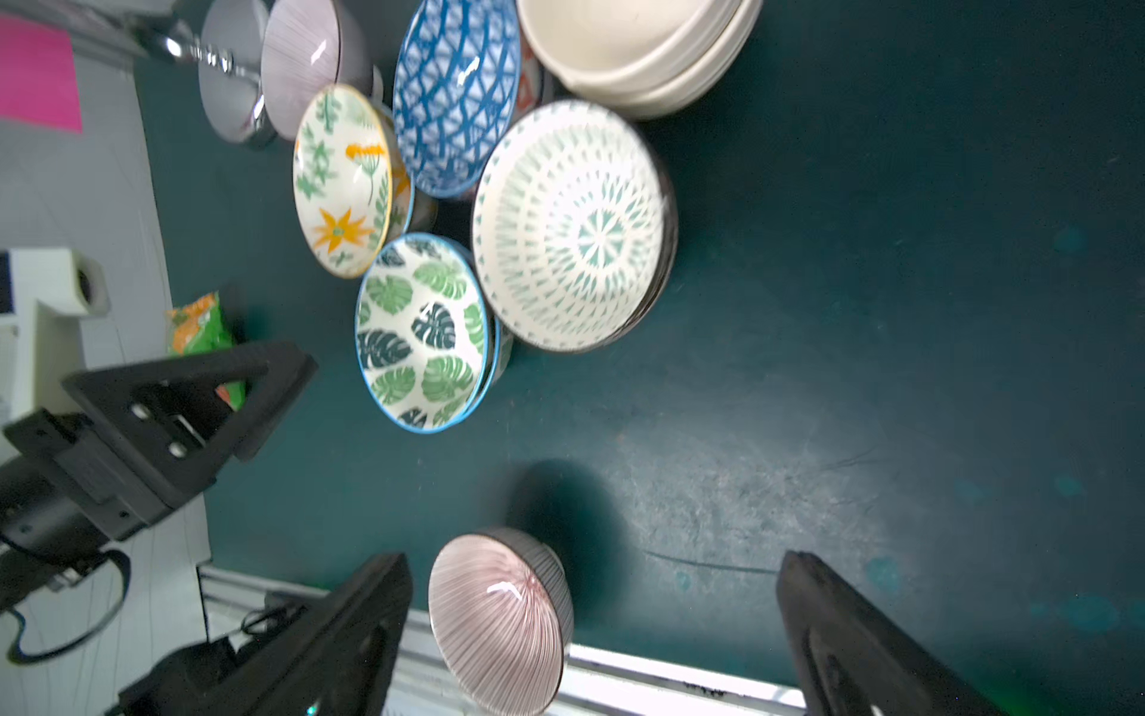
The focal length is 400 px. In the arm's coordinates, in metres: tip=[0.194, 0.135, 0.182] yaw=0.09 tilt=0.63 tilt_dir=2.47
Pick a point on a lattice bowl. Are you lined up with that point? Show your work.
Lattice bowl: at (569, 230)
Spot straight below the gripper: (708, 431)
Offset right in the picture ≈ -0.083 m
Offset up in the picture ≈ 0.117 m
Picture right, in the arm's axes = (cos(yaw), sin(yaw)) = (cos(0.09), sin(0.09)) = (0.996, 0.090)
Picture up, in the arm's axes = (-sin(yaw), cos(yaw)) = (-0.090, 0.996)
Move = offset right × picture right + offset up × picture up = -0.083 × (0.996, 0.090) + 0.117 × (-0.090, 0.996) = (-0.093, 0.109) m
New position = tip + move = (0.194, 0.135) + (-0.093, 0.109) = (0.101, 0.244) m
Distance to move = √((-0.093)² + 0.109²) = 0.143 m
Lined up (within 0.02 m)? 0.143 ≥ 0.02, so no
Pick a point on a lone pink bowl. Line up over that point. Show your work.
Lone pink bowl: at (501, 620)
Spot straight below the gripper: (708, 431)
Offset right in the picture ≈ -0.136 m
Offset up in the picture ≈ -0.139 m
Picture right, in the arm's axes = (cos(yaw), sin(yaw)) = (cos(0.09), sin(0.09)) = (0.996, 0.090)
Picture up, in the arm's axes = (-sin(yaw), cos(yaw)) = (-0.090, 0.996)
Move = offset right × picture right + offset up × picture up = -0.136 × (0.996, 0.090) + (-0.139) × (-0.090, 0.996) = (-0.123, -0.151) m
New position = tip + move = (0.194, 0.135) + (-0.123, -0.151) = (0.071, -0.016) m
Distance to move = √((-0.123)² + (-0.151)²) = 0.195 m
Lined up to begin with (within 0.02 m)? 0.195 ≥ 0.02, so no
